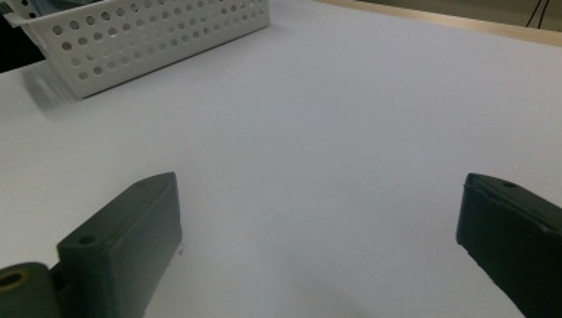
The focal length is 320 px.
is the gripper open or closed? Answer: the gripper is open, with its two fingers spread wide apart.
Estimate how far from the lens point (x=296, y=239) is. A rough figure will do. Reply in plain English. Answer: About 18 centimeters from the camera.
ok so the basket @ (x=148, y=30) and point (x=553, y=82), which one is further away from the camera in this shot
Reply in plain English. Answer: That would be the basket @ (x=148, y=30).
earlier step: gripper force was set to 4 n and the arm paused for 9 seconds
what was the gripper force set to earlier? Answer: 4 n
What's the depth of point (x=438, y=6) in this frame? A rough figure will do. Reply in plain English. Answer: Its depth is about 134 centimeters.
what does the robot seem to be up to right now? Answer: hovering over a table, holding nothing
How far would I have to move to get from the basket @ (x=148, y=30) to point (x=546, y=280) in a straight line? A rough figure will do. Reply in plain English. Answer: Roughly 39 centimeters in a straight line.
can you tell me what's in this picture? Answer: a dark two-fingered gripper is over a mostly bare white tabletop, with a white plastic container full of round holes at the top left.
